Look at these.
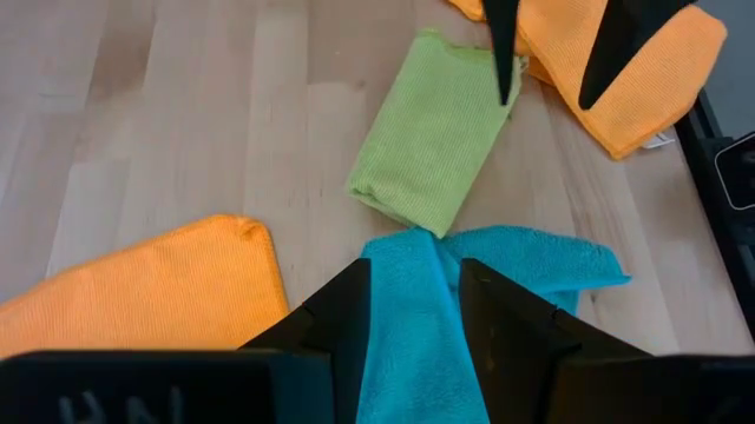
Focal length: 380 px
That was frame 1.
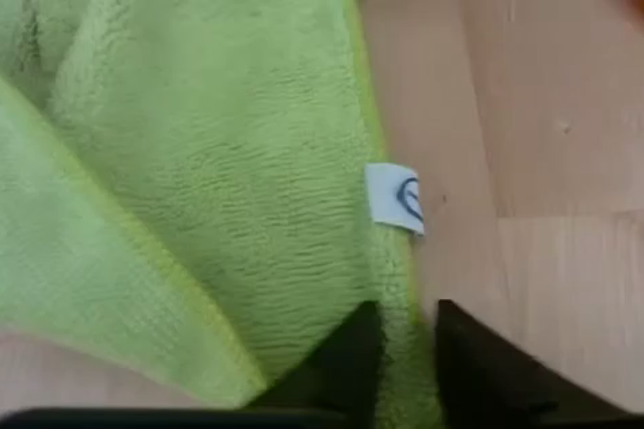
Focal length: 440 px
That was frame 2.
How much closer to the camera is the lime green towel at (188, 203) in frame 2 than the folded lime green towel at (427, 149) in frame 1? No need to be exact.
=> 13 cm.
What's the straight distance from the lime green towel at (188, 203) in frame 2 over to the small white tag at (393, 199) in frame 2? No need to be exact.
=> 6 cm.
